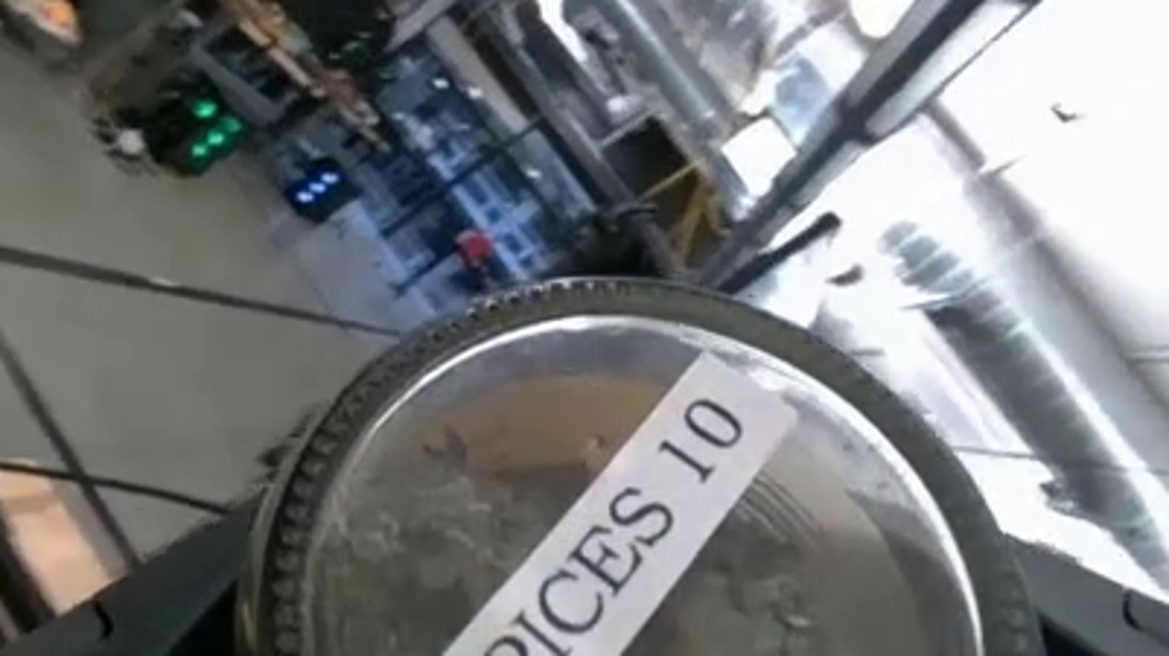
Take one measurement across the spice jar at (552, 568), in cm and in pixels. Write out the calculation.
Real size ≈ 5.8 cm
Opposite edges: (249, 568), (1013, 568)
Size in pixels = 1013 - 249 = 764 px
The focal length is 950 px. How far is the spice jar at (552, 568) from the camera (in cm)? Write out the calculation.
Distance = focal length * real size / size in pixels = 950 * 5.8 / 764 = 7.2 cm
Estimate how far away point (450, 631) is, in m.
0.068
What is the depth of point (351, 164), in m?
4.946
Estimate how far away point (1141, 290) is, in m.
3.542
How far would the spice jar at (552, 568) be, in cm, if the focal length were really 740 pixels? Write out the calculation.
Distance = focal length * real size / size in pixels = 740 * 5.8 / 764 = 5.6 cm
